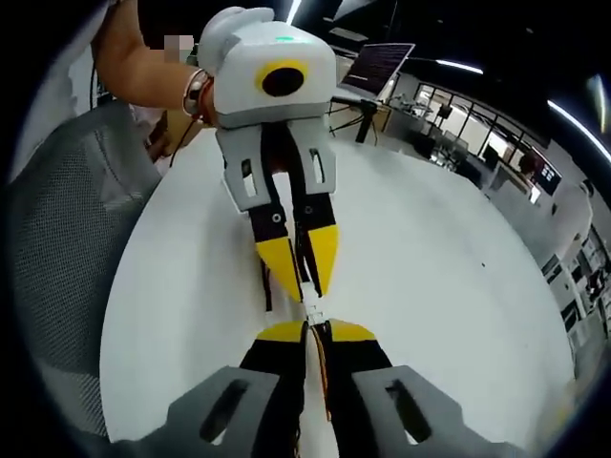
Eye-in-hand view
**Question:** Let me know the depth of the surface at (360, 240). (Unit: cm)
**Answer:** About 26.7 cm.

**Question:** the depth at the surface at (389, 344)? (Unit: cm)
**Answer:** Somewhere near 16.8 cm.

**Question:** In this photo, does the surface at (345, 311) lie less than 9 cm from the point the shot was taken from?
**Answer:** No.

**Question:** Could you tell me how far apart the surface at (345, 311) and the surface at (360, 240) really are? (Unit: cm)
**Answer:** Around 10.9 cm, point to point.

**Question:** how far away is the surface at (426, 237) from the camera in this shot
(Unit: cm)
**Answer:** That's 31.4 cm.

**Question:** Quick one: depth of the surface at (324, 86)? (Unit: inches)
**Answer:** Roughly 4.0 in.

